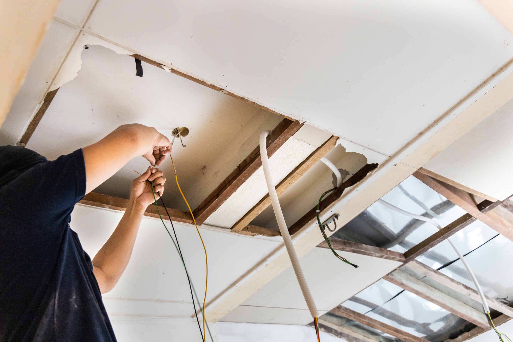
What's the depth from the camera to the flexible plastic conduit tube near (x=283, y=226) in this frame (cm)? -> Approximately 108.8 centimetres.
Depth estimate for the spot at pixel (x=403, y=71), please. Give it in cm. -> Somewhere near 105.8 centimetres.
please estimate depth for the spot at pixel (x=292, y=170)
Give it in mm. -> Estimated at 1338 millimetres.
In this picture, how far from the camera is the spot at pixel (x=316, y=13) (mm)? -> It's 902 millimetres away.
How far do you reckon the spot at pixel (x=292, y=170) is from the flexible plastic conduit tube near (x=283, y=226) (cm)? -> About 28.9 centimetres.
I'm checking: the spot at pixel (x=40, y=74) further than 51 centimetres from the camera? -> yes
